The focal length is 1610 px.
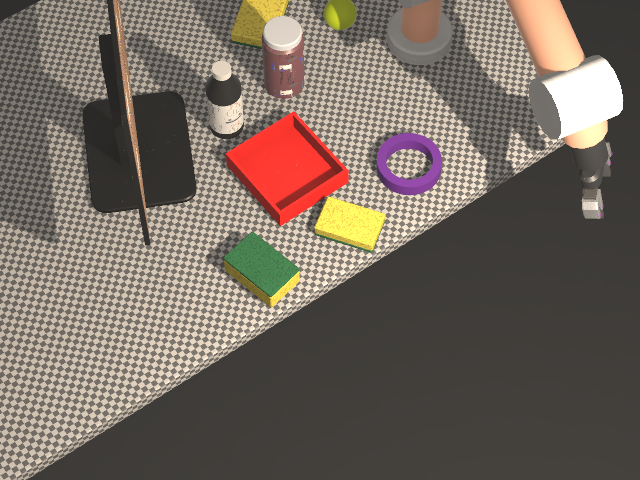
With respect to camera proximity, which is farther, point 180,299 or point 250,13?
point 250,13

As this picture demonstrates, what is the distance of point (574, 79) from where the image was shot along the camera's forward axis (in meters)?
2.052

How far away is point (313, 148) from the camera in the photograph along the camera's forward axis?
263.4 centimetres

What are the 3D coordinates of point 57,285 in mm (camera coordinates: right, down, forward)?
(-410, 71, 2506)

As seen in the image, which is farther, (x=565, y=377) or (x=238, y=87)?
(x=565, y=377)

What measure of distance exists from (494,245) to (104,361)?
1348 mm

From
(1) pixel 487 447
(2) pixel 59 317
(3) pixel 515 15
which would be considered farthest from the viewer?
(1) pixel 487 447

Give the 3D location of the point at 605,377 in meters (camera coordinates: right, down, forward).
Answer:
(0.604, 0.291, 3.400)

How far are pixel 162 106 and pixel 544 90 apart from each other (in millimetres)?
824

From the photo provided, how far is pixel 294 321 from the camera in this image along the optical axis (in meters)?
3.471

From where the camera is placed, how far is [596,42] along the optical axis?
3858 mm

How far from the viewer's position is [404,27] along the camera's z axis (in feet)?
8.842

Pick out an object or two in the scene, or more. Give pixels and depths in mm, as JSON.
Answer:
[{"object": "sponge", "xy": [261, 269], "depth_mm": 2475}, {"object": "monitor", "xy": [153, 137], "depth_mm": 2637}]

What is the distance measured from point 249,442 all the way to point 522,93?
1038 mm

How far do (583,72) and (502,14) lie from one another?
74.3 cm

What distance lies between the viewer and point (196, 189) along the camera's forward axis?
8.505ft

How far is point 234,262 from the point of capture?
97.69 inches

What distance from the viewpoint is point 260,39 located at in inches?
107.12
